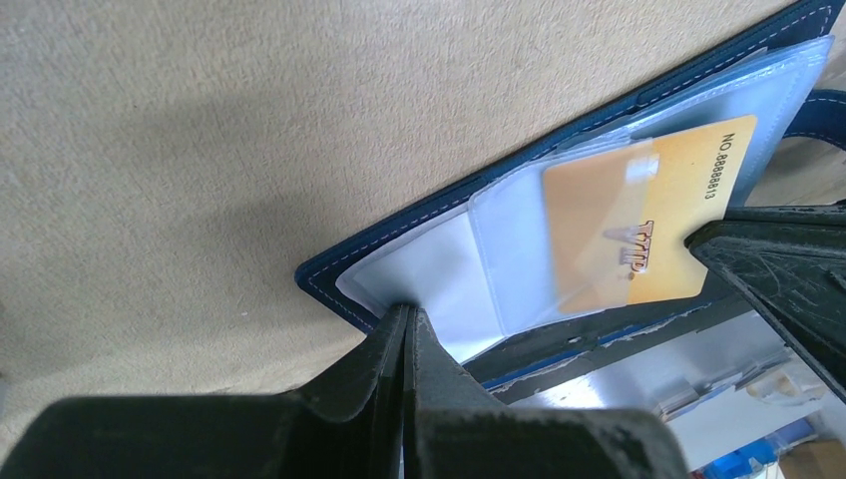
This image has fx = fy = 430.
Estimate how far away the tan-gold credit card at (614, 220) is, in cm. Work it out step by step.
Real size ≈ 5.6 cm
Opposite edges: (550, 229), (727, 205)
Size in pixels = √((727 − 550)² + (229 − 205)²) = 179 px
Distance = focal length × real size ÷ size in pixels = 430 × 5.6 ÷ 179 = 13.5 cm
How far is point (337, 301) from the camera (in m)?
0.13
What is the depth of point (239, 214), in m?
0.10
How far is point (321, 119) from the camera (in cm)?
8.4
